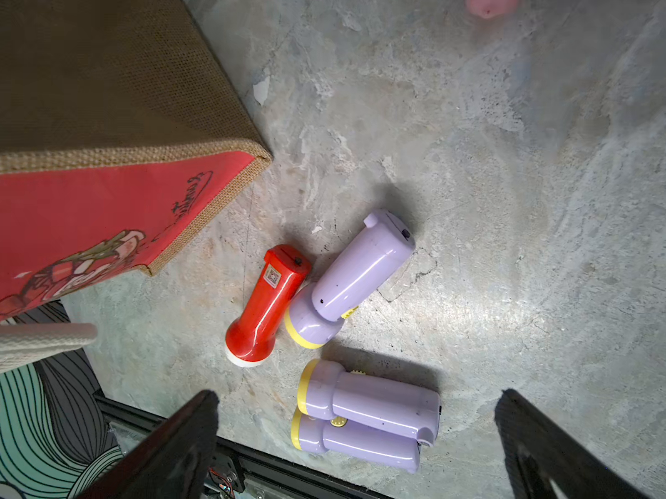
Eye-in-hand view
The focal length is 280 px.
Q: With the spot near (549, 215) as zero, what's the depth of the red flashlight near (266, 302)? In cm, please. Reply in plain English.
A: 8.4 cm farther.
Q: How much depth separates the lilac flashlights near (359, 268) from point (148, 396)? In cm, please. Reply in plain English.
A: by 30.4 cm
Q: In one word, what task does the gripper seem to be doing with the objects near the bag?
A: Sorting
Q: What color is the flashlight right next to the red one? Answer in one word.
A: Purple
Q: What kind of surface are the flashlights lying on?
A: They are lying on a worn, mottled gray surface that looks like concrete.
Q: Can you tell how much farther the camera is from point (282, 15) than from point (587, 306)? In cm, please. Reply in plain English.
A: 4.0 cm farther.
